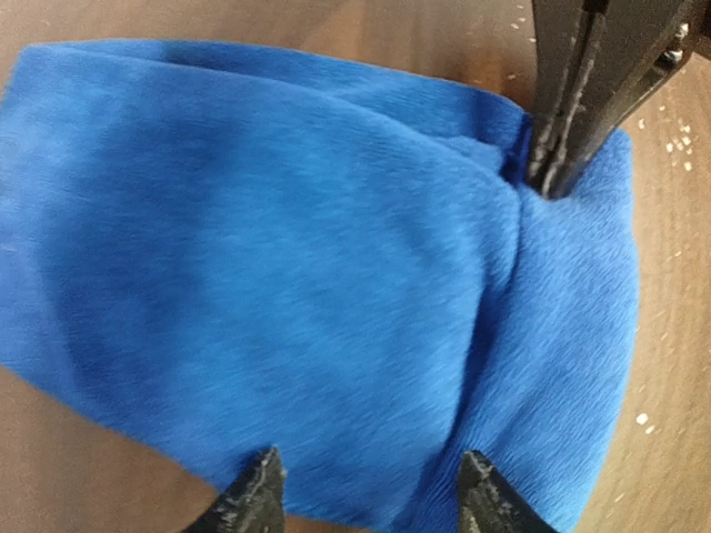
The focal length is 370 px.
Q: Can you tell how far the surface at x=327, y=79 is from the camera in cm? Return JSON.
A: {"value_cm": 11.4}
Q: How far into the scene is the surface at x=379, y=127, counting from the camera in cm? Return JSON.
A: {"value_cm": 9.9}
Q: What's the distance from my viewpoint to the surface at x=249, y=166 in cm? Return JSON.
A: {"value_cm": 10.0}
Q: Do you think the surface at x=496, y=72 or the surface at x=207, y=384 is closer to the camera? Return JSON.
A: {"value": "surface at x=207, y=384"}
